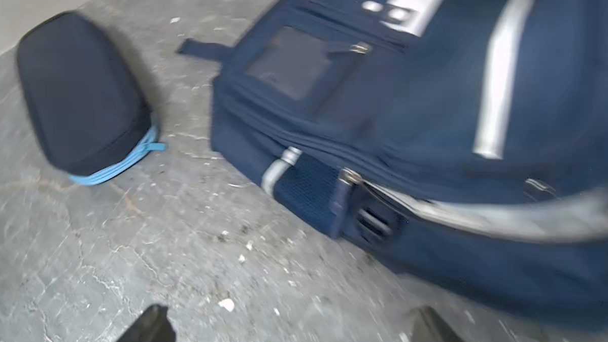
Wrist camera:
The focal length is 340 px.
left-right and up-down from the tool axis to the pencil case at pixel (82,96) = 24.5 centimeters to the left and 5.5 centimeters down
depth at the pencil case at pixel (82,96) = 38.3 centimeters
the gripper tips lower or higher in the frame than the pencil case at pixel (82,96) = lower
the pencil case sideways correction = 24.5 centimeters to the left
